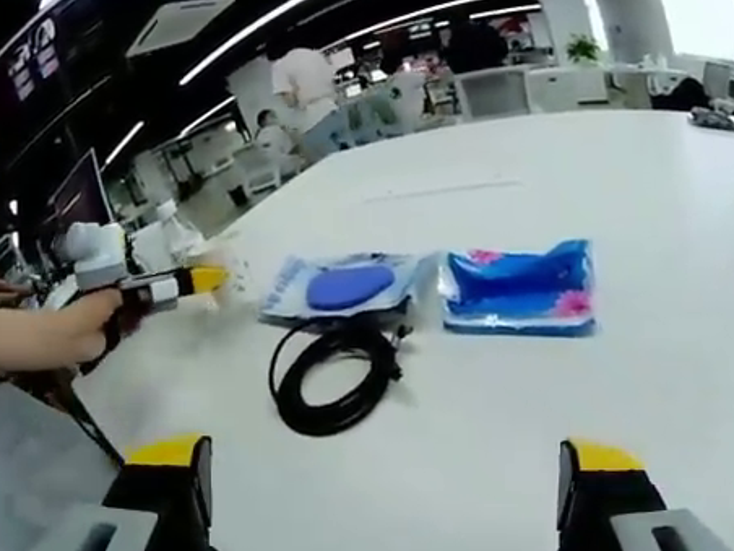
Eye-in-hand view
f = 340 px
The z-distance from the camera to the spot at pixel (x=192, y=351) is 40.8 centimeters.
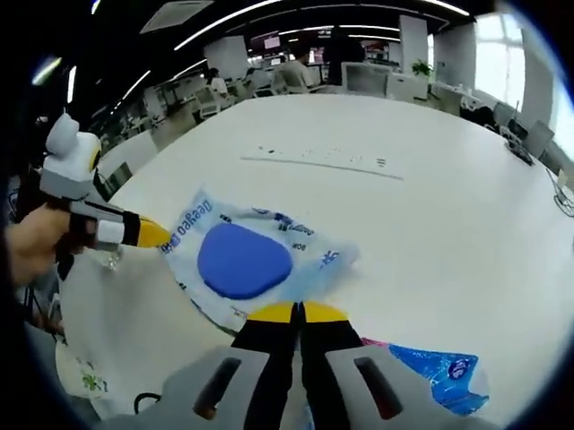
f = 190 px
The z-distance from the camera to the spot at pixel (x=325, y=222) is 20.8 centimeters.
